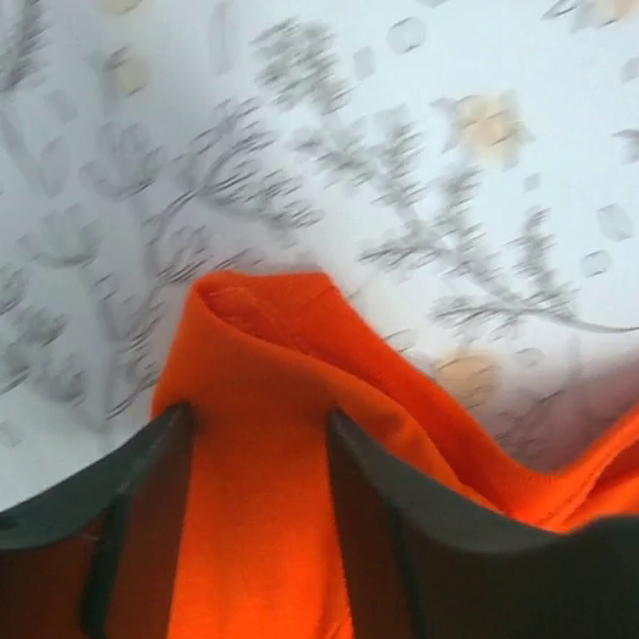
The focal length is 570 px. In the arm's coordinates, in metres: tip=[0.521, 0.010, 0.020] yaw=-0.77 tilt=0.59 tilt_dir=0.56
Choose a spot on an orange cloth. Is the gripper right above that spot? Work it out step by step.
Orange cloth: pixel (273, 352)
Spot straight below the gripper: (254, 419)
Offset right in the image: about 0.004 m
Offset up in the image: about 0.019 m
Image right, in the arm's axes = (cos(yaw), sin(yaw)) = (cos(-0.77), sin(-0.77)) = (0.718, -0.696)
Image up, in the arm's axes = (-sin(yaw), cos(yaw)) = (0.696, 0.718)
Move = offset right * image right + offset up * image up = 0.004 * (0.718, -0.696) + 0.019 * (0.696, 0.718) = (0.016, 0.011) m
Target = tip + move = (0.521, 0.010) + (0.016, 0.011) = (0.537, 0.021) m
Distance to move = sqrt(0.016^2 + 0.011^2) = 0.019 m
Lined up (within 0.02 m)? 0.019 < 0.02, so yes
